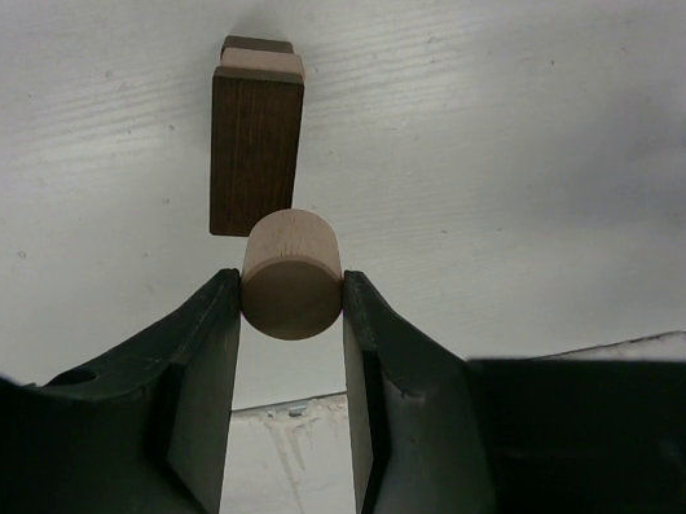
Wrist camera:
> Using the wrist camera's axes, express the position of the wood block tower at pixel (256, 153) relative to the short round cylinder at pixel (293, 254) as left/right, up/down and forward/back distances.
Left: 1 centimetre, up: 3 centimetres, forward: 4 centimetres.
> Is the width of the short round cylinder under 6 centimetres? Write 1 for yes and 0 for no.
1
